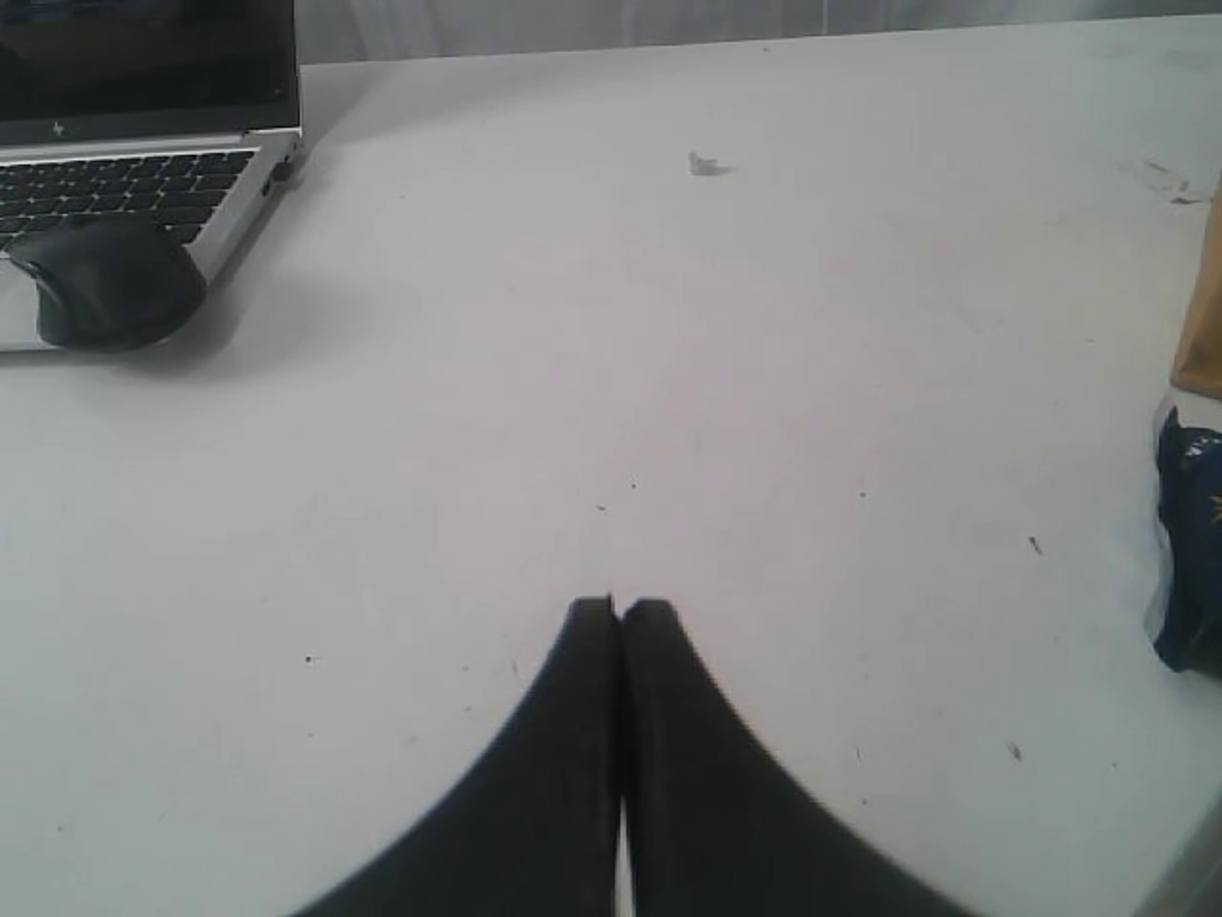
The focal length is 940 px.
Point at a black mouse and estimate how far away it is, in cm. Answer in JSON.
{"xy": [121, 285], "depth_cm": 37.3}
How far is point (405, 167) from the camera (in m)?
0.53
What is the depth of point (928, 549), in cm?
29.6
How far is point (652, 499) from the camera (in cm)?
31.9
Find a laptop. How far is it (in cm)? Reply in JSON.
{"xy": [155, 109], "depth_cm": 53.3}
